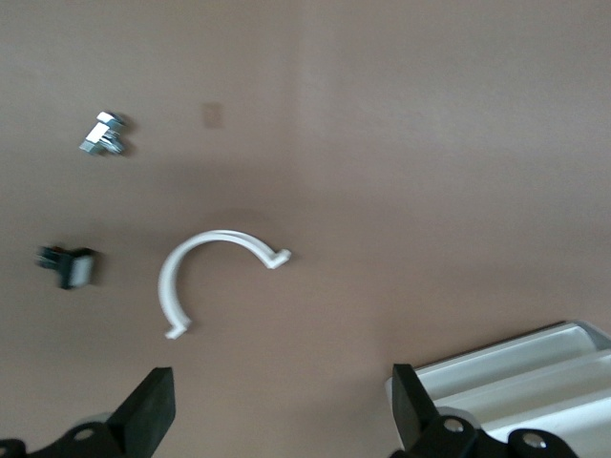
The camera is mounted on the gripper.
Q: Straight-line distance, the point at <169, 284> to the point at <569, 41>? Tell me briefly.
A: Looks like 57 centimeters.
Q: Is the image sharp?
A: No, it's a bit soft and grainy.
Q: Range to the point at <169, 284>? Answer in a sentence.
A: It's roughly 49 centimeters from the lens.
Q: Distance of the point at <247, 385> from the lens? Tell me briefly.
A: Around 54 centimeters.
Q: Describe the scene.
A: A plain brownish surface has a few small items spread out on its left side, including a shiny metallic piece, a black and silver piece and a curved white strip. A pale ridged tray or container sits at the lower right. Black gripper parts show along the bottom edge.
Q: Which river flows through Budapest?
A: The Danube
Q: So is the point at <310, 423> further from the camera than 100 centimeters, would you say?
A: nope
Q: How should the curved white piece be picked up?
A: Grip it gently across its narrow width near the middle of the arc, so it doesn't bend or twist.
